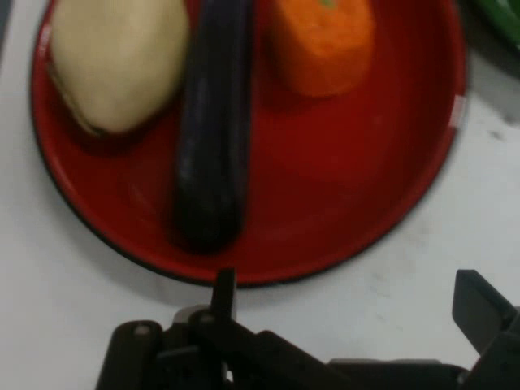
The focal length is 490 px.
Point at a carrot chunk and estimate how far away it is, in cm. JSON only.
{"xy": [324, 41], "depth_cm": 25.7}
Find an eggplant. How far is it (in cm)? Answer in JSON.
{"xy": [211, 138], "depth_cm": 26.0}
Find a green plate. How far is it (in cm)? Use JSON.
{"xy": [500, 13], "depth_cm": 26.5}
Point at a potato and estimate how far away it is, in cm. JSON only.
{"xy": [117, 65], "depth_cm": 26.0}
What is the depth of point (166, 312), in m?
0.29
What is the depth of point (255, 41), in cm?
30.8
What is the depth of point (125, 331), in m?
0.12
